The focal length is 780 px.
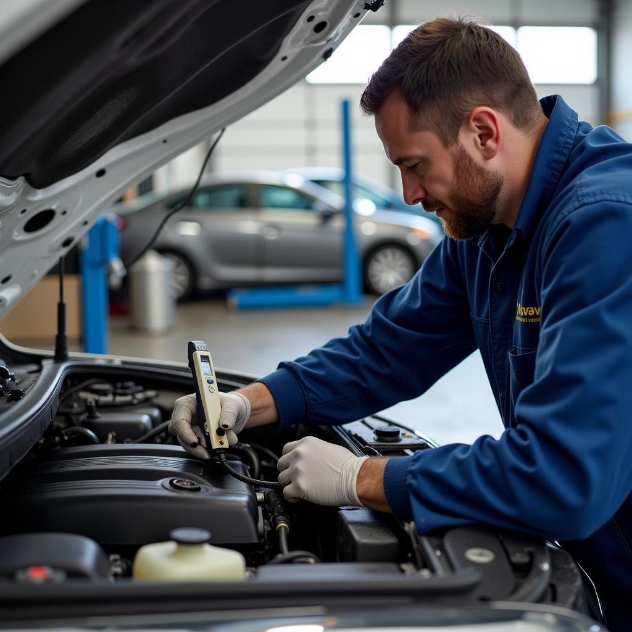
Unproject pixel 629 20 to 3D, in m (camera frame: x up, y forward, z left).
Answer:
(5.24, 13.84, -5.56)

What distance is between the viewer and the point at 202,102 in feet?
5.25

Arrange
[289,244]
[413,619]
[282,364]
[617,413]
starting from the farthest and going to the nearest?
[289,244]
[282,364]
[617,413]
[413,619]

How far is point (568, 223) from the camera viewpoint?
3.76ft

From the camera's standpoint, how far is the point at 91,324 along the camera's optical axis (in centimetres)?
514

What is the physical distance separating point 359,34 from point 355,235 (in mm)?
6784

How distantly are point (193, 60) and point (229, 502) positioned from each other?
74 cm

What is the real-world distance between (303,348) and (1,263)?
4065 mm

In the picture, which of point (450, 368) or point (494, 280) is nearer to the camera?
point (494, 280)

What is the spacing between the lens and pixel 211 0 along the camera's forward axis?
117 cm

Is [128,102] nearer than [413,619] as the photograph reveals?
No

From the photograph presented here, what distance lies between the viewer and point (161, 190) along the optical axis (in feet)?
39.2

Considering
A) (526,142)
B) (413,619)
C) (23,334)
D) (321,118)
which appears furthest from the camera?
(321,118)

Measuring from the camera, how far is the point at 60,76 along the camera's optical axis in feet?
3.55

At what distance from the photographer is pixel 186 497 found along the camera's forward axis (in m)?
1.18

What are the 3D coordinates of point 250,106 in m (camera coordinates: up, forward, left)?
(0.45, 1.67, 0.14)

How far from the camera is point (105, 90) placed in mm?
1236

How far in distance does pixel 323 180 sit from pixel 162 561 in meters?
8.37

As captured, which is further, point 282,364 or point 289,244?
point 289,244

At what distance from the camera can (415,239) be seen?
7.65m

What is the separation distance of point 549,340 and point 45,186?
957 millimetres

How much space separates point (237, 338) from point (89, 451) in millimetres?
4712

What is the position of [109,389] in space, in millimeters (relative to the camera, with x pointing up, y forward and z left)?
(-179, 1898, 502)
